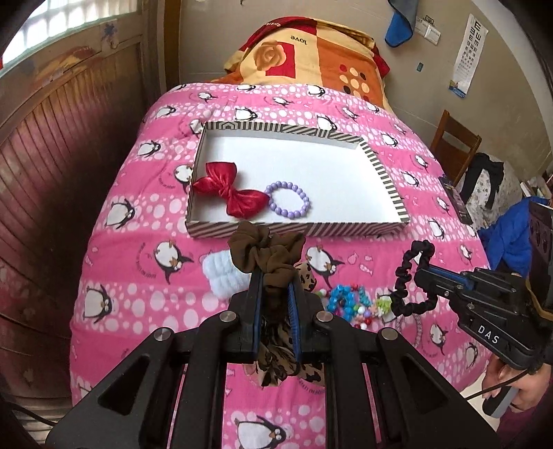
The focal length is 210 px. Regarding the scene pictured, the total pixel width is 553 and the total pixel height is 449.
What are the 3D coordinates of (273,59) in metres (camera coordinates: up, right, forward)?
(0.501, -0.001, 0.497)

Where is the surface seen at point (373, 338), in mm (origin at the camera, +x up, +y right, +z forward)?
(-44, 38, 67)

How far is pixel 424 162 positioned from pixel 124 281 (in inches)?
28.01

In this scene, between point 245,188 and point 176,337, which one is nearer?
point 176,337

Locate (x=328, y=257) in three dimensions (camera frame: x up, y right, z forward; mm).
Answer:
(-41, 74, 276)

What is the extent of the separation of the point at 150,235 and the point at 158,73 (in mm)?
672

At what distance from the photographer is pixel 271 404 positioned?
0.164 m

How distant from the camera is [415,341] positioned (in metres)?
0.219

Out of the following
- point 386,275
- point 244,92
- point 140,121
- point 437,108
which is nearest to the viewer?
point 386,275

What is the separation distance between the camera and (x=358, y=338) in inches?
2.71

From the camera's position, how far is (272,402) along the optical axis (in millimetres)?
165

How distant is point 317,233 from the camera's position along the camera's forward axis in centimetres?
27.9

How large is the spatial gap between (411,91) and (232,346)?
117.2 centimetres

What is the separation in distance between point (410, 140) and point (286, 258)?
64.1 centimetres

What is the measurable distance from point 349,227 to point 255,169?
0.174 meters

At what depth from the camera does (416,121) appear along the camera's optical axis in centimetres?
85.7

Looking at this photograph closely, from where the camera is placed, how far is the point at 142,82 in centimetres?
46.0

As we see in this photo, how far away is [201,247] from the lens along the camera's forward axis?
0.253 meters

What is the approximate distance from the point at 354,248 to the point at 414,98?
1005mm

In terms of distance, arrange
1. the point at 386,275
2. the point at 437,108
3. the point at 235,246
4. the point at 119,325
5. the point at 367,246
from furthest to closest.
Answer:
the point at 437,108, the point at 367,246, the point at 386,275, the point at 119,325, the point at 235,246

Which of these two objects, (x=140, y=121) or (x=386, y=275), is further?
(x=140, y=121)

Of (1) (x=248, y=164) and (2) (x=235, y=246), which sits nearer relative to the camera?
(2) (x=235, y=246)

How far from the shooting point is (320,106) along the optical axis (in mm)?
484
